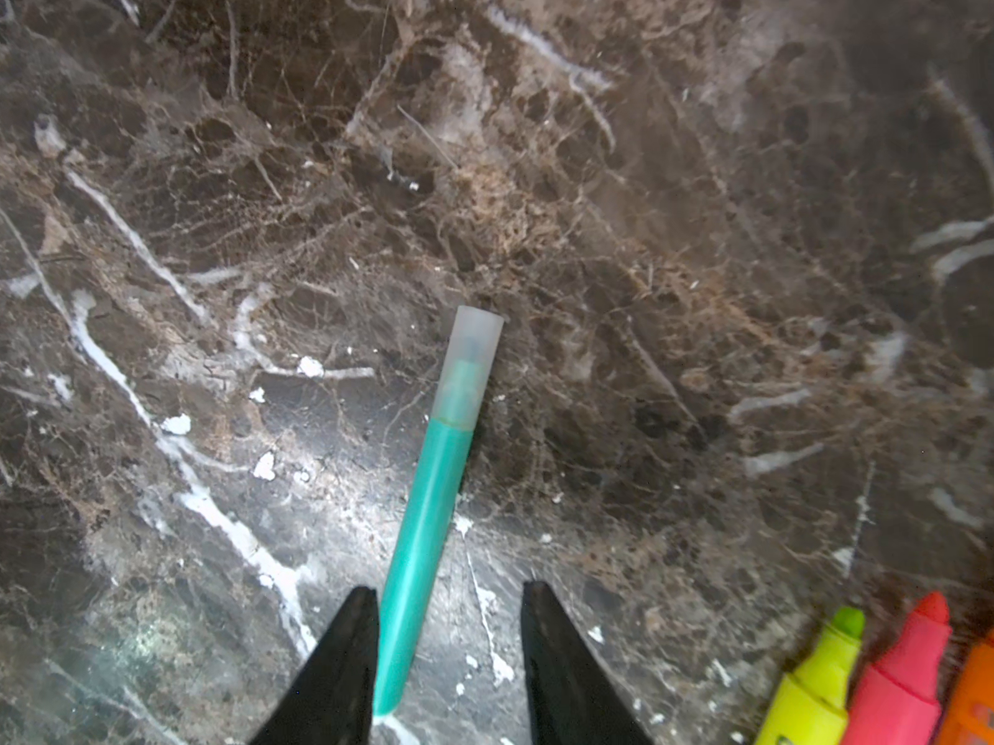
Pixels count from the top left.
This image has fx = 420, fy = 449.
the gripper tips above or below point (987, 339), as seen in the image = below
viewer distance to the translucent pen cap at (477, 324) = 13 centimetres
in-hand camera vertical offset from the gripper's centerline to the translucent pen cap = up by 4 centimetres
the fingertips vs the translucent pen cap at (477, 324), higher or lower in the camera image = lower
